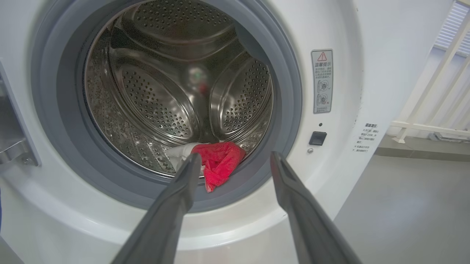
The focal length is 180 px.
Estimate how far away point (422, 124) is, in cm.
133.1
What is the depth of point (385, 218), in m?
0.732
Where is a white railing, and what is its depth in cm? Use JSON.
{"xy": [407, 125], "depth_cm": 132.0}
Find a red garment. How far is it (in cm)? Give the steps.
Position in the image: (222, 155)
Edge pixels: (204, 168), (245, 152)
Apparent size = sqrt((245 - 204)^2 + (168 - 152)^2) = 44 px
Real size ≈ 7.7 cm
Depth = focal length * real size / apparent size = 180 * 7.7 / 44 = 31.5 cm
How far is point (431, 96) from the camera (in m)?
1.210
